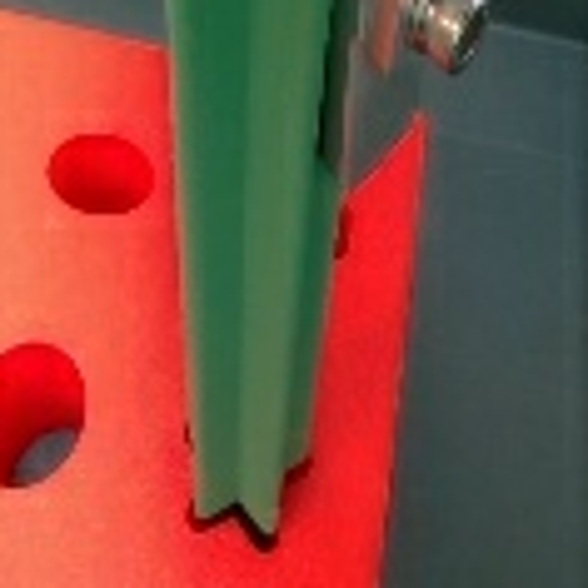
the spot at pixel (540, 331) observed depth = 31 cm
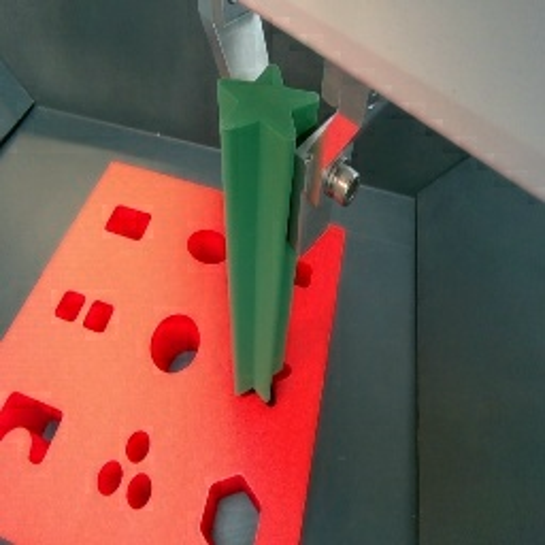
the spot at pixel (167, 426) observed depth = 22 cm
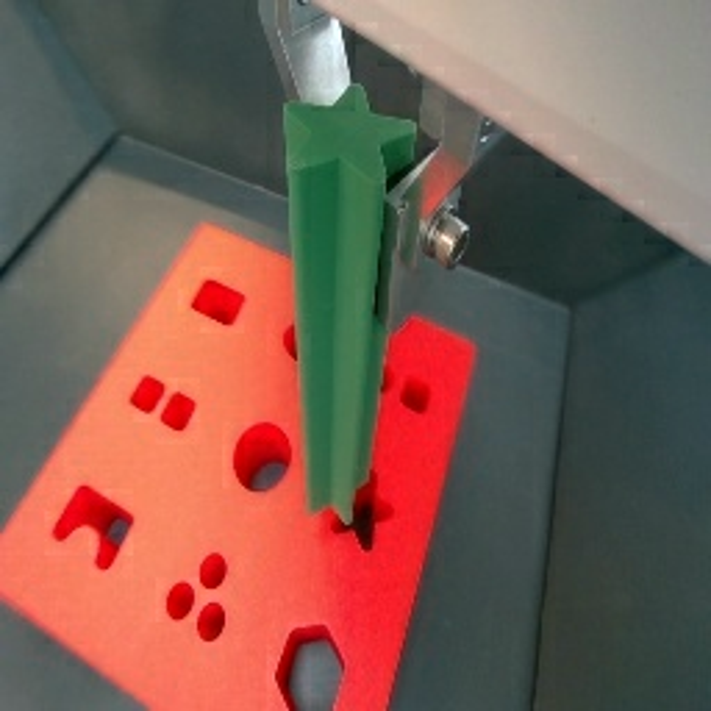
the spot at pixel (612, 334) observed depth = 34 cm
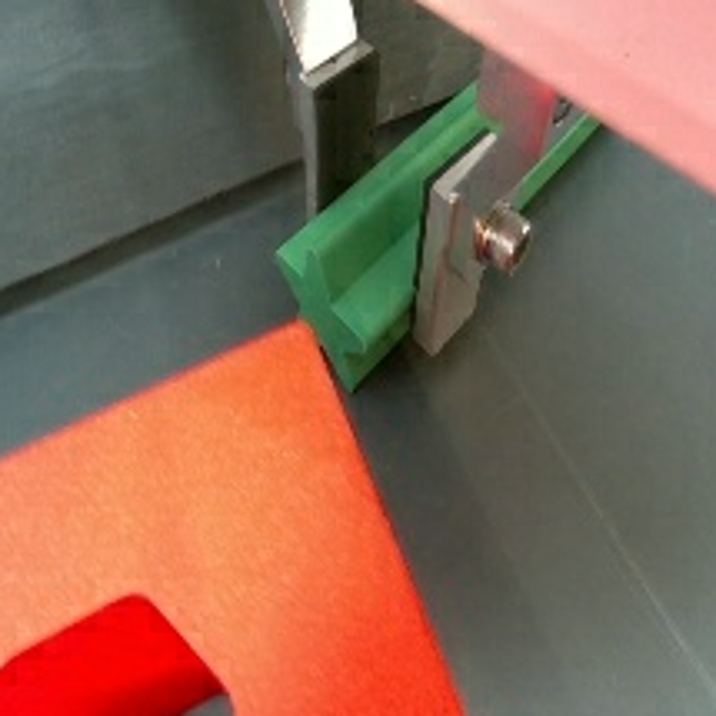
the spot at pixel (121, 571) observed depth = 7 cm
